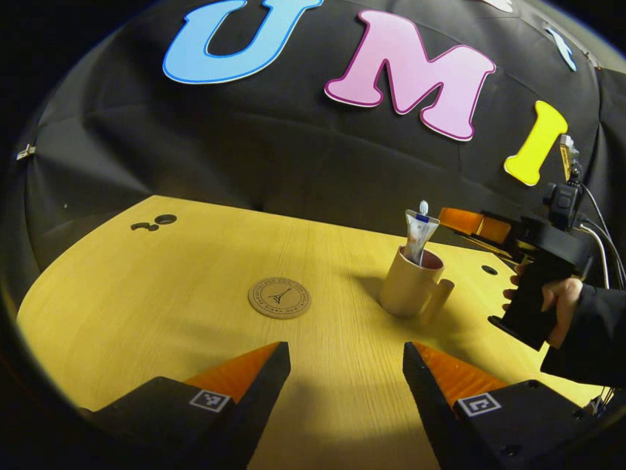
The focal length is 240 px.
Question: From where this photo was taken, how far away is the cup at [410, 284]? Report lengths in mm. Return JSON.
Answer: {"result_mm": 297}

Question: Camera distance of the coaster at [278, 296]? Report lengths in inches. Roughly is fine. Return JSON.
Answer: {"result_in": 13}

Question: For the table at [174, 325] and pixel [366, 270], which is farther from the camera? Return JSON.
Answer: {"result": "pixel [366, 270]"}

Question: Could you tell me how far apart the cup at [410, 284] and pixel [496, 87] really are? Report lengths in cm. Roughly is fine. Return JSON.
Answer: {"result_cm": 57}

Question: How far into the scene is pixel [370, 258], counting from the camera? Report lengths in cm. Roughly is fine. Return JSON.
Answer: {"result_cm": 47}

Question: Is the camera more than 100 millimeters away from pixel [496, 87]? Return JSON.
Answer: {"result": true}

